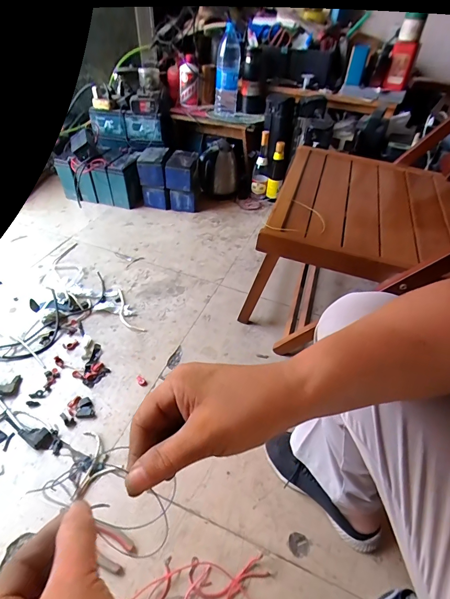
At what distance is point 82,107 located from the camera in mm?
1461

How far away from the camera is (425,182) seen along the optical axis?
0.95 metres

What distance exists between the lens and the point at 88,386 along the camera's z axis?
784 millimetres

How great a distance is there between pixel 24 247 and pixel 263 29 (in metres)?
1.17

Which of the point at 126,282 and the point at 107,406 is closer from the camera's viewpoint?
the point at 107,406

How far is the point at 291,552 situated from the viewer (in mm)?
575

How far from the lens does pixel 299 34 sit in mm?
1163

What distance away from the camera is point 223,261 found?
1.13 meters

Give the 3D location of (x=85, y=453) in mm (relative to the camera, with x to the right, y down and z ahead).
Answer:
(-285, 316, 674)

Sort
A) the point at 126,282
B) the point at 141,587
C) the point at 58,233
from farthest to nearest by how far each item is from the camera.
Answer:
the point at 58,233, the point at 126,282, the point at 141,587

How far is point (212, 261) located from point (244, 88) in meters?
0.74

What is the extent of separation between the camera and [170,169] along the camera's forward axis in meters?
1.19

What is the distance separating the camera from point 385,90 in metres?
1.24

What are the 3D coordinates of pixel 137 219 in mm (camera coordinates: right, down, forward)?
(-343, -317, 1299)

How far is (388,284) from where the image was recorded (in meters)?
0.64

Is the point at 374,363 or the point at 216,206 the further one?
the point at 216,206

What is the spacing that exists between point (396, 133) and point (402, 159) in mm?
345

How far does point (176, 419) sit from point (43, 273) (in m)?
1.01

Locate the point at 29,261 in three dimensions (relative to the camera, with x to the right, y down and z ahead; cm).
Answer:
(-65.4, -12.7, 110.0)

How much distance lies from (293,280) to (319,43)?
87.8 cm

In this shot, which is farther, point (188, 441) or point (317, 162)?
point (317, 162)

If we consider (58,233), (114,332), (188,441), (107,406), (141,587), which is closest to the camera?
(188,441)

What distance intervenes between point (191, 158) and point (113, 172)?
312 millimetres
